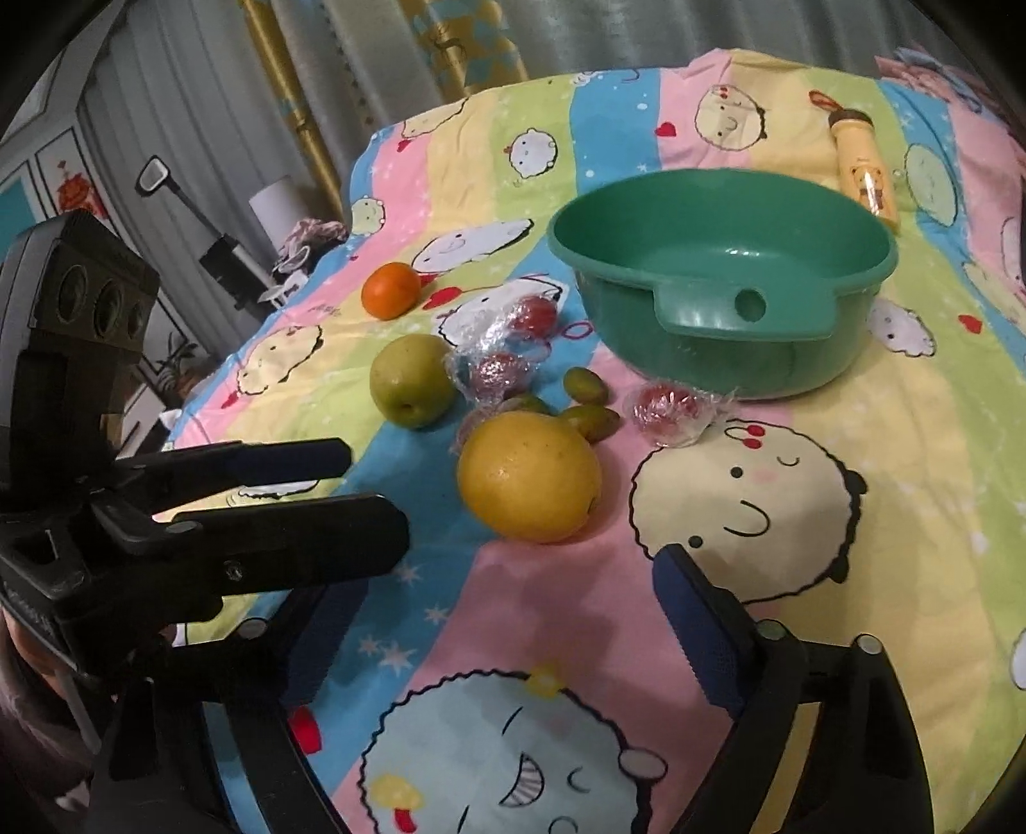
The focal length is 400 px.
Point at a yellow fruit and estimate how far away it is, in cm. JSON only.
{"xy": [529, 476], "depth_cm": 14.1}
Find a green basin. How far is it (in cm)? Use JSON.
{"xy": [789, 267], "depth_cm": 21.9}
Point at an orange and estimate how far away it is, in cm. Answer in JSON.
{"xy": [390, 294], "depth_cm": 36.2}
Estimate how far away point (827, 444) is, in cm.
14.2
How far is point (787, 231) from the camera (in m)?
0.208
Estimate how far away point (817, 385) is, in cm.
15.0
